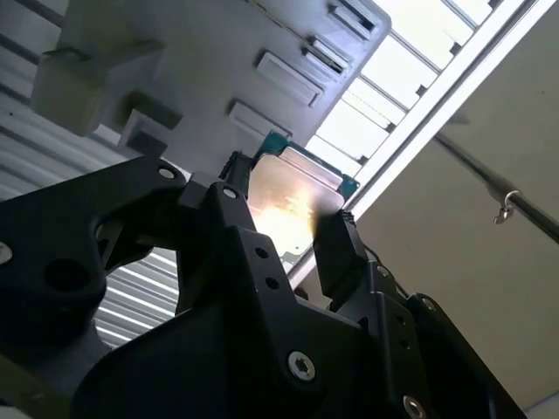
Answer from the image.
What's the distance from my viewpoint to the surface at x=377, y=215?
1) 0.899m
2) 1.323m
2
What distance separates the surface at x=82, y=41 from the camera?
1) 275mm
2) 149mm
1
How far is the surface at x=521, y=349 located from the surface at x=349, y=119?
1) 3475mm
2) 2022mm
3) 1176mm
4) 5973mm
2
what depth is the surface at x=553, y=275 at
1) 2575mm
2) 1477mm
2
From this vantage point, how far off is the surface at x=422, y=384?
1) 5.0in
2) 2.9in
2
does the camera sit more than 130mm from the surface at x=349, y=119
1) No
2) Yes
2
